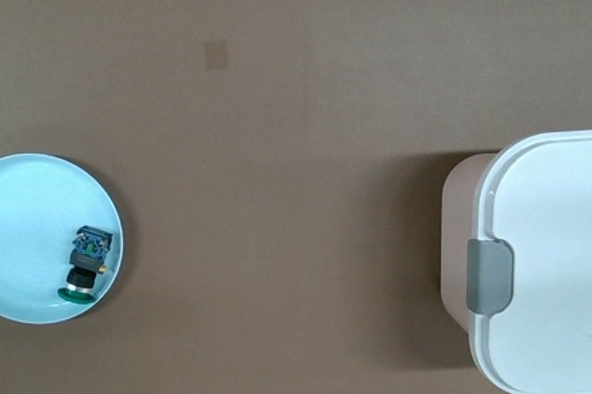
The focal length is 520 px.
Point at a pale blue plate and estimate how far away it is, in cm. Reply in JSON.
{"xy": [16, 215], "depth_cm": 56.2}
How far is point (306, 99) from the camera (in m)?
0.560
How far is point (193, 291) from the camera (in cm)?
58.6
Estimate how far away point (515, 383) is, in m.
0.456
